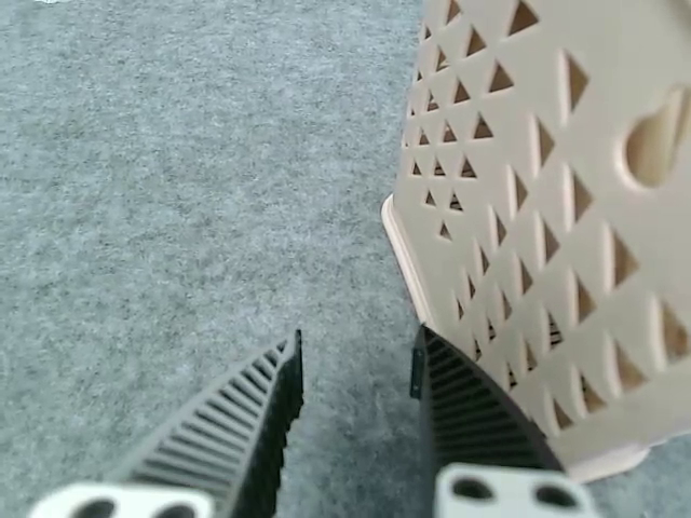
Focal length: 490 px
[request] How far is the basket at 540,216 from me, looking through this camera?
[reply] 10.6 centimeters
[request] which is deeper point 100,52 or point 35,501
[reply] Point 100,52
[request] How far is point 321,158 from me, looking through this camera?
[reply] 22.3 centimeters
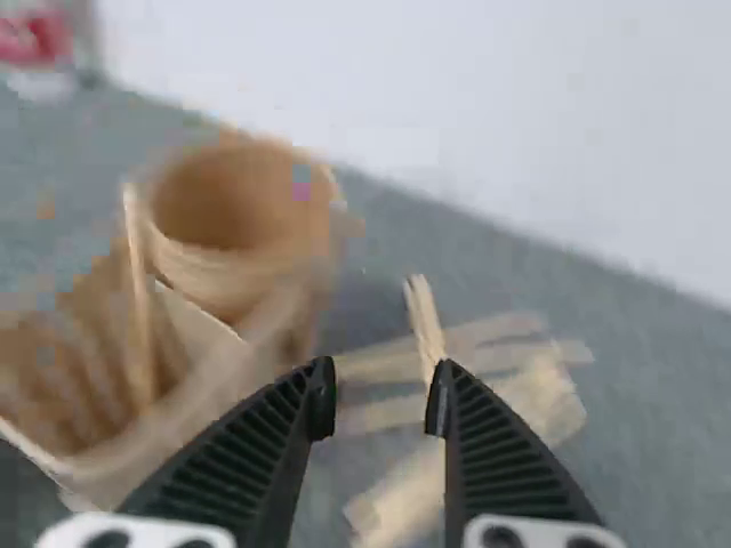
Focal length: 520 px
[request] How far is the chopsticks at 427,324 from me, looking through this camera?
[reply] 41.4 centimeters
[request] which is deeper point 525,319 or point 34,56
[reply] Point 34,56
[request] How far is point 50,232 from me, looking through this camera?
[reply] 40.9 centimeters
